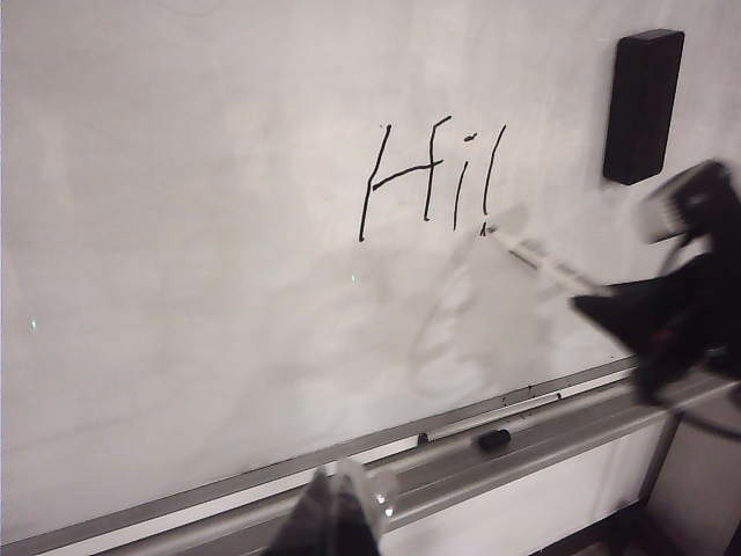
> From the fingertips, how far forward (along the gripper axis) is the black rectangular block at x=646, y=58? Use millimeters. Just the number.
309
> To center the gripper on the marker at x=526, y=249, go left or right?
right
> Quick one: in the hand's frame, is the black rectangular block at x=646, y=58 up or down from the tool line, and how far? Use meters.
up: 0.142
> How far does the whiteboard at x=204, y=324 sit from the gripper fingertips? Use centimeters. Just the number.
19.0
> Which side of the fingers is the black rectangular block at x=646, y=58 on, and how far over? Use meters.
right: 0.219
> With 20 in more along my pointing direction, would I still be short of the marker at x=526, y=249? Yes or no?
no
